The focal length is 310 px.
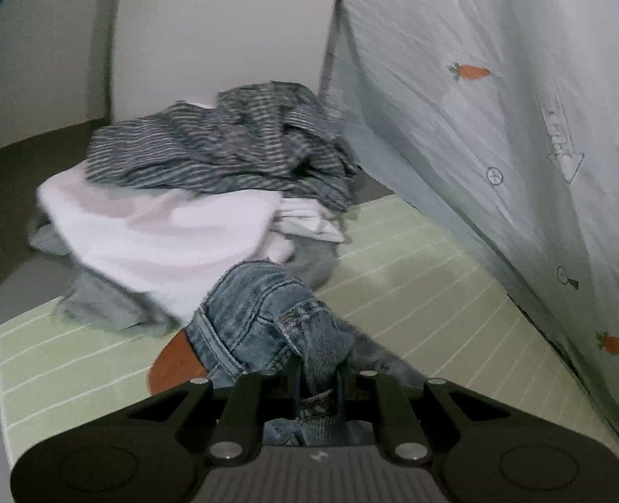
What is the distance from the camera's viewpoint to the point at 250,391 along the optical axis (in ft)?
0.272

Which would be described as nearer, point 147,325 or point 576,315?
point 147,325

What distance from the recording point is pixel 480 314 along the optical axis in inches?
15.98

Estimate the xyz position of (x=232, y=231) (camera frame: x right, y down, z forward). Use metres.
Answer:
(-0.083, -0.022, 0.333)

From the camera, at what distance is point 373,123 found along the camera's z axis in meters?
0.598

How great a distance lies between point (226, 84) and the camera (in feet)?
1.537

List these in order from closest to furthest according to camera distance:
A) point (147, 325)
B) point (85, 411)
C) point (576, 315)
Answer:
point (85, 411), point (147, 325), point (576, 315)

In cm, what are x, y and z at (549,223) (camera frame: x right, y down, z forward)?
(34.6, -5.1, 35.7)

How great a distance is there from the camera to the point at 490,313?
1.351ft

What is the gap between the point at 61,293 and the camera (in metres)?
0.280

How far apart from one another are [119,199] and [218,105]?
0.214 metres

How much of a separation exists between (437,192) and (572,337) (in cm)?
34.8

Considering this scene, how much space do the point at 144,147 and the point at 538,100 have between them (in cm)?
53.9

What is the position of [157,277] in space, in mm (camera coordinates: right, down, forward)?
(-147, 22, 279)

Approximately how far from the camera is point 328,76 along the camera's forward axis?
58.6 centimetres

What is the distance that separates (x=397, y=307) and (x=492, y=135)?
1.022 feet

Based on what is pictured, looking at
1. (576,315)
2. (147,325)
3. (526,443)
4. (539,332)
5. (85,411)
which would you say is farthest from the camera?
(539,332)

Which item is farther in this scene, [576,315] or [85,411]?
[576,315]

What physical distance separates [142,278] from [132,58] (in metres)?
0.352

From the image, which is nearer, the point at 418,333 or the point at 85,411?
the point at 85,411

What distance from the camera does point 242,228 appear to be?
0.336 m

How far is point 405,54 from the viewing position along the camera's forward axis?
47.0 cm

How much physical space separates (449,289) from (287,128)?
325 mm
